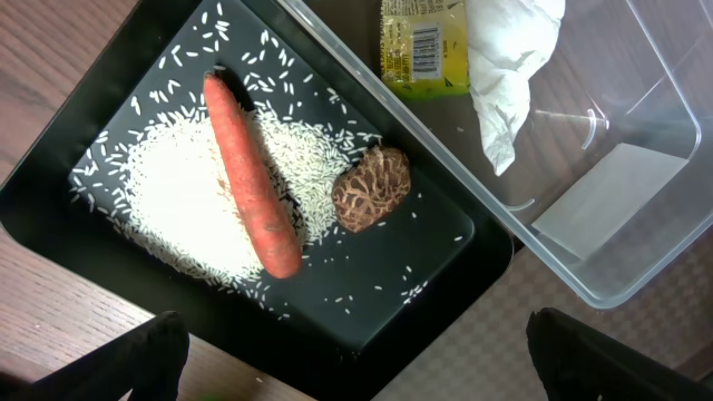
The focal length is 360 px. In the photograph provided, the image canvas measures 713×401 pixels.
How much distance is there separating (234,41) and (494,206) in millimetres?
175

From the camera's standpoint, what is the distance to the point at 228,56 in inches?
8.51

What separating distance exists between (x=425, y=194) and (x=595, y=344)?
0.204 metres

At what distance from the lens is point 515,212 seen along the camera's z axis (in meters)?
0.294

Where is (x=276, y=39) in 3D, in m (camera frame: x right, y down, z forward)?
(-0.050, -0.098, 0.218)

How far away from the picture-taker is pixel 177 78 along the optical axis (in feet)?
0.705

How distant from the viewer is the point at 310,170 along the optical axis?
249 mm

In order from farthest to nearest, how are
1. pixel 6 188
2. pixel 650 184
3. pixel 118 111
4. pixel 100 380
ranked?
pixel 650 184, pixel 118 111, pixel 6 188, pixel 100 380

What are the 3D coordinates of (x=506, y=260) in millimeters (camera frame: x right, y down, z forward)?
(106, 42, 259)

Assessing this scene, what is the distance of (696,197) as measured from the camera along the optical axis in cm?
21.3

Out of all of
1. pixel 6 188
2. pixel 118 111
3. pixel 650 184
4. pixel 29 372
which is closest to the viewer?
pixel 6 188

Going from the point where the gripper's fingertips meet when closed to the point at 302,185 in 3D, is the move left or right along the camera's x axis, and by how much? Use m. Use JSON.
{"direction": "left", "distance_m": 0.038}

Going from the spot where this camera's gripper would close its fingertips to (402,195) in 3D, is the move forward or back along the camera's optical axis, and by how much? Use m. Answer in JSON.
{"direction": "forward", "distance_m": 0.153}

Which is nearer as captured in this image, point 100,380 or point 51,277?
point 100,380

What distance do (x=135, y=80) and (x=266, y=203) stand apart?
4.07 inches

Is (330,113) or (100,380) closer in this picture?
(100,380)

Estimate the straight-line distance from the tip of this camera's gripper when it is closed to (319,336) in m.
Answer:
0.222

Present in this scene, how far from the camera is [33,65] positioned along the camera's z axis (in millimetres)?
204

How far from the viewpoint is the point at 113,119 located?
216 mm

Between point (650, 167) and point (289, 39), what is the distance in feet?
0.834

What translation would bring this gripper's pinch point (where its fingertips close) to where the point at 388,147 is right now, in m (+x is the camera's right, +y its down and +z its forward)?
(0.020, -0.069, 0.147)

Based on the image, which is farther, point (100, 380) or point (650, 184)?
point (650, 184)

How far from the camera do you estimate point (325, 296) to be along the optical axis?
288 millimetres

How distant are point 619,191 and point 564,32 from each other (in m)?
0.117

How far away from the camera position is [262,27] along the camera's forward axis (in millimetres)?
214

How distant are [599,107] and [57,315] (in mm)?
429

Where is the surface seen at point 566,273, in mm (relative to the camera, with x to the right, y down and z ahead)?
(118, 41, 205)
